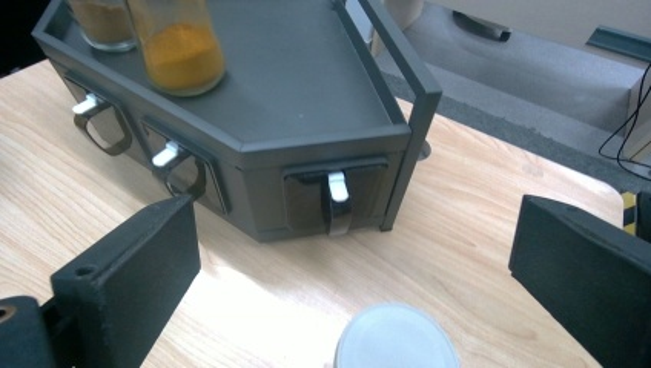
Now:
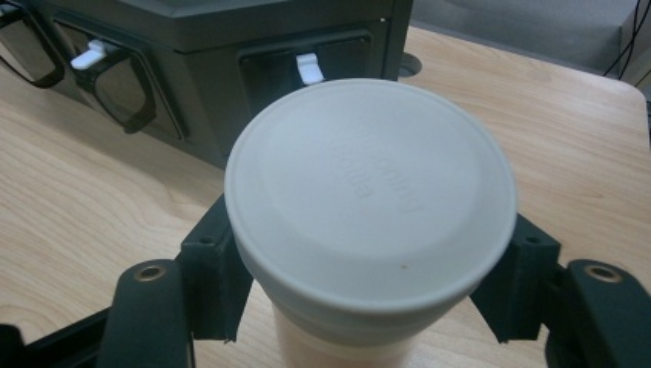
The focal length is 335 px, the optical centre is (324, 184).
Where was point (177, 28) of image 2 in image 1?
[242, 156]
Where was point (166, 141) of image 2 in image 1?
[209, 208]
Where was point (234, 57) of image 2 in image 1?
[280, 173]
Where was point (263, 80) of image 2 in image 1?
[300, 188]
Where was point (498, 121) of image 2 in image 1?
[491, 213]
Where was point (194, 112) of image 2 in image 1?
[240, 202]
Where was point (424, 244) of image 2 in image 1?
out of view
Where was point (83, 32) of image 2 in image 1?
[163, 136]
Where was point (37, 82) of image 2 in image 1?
[109, 149]
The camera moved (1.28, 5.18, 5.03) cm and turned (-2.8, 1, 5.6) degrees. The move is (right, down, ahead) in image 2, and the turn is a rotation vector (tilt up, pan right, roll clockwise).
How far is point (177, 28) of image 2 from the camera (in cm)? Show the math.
Same point in image 1: (242, 156)
Lens distortion: small
Without the rotation = (242, 156) rotated by (2.8, -1, -5.6) degrees = (232, 148)
Disparity in y = 148 - 28 = 120 px
Pixels from centre = 148 - 184 = -36 px
Depth = (focal length · move down - pixels from centre · move ahead) / disparity = (335 · 5.18 - (-36) · 5.03) / 120 = (1735.3 - (-181.08)) / 120 = 1916.38 / 120 = 16.0 cm
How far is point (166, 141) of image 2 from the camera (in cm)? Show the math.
Same point in image 1: (209, 208)
Lens distortion: small
Without the rotation = (209, 208) rotated by (2.8, -1, -5.6) degrees = (205, 203)
Disparity in y = 203 - 141 = 62 px
Pixels from centre = 203 - 184 = 19 px
Depth = (focal length · move down - pixels from centre · move ahead) / disparity = (335 · 5.18 - 19 · 5.03) / 62 = (1735.3 - 95.57) / 62 = 1639.73 / 62 = 26.4 cm
